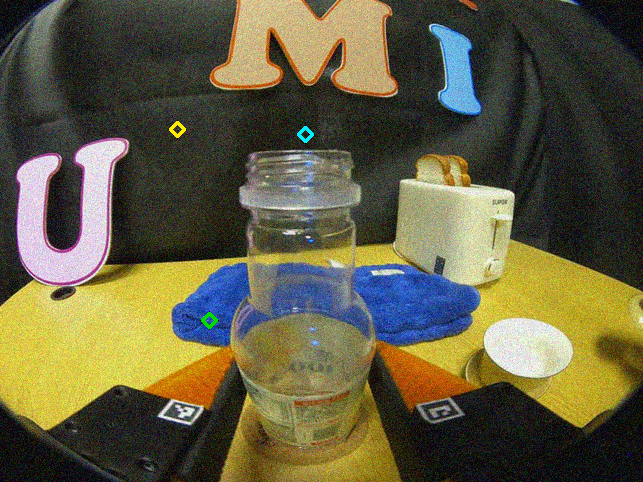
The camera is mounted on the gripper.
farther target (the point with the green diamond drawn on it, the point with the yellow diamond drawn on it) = The point with the yellow diamond drawn on it
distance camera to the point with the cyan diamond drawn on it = 404 mm
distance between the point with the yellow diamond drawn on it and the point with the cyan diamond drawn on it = 214 mm
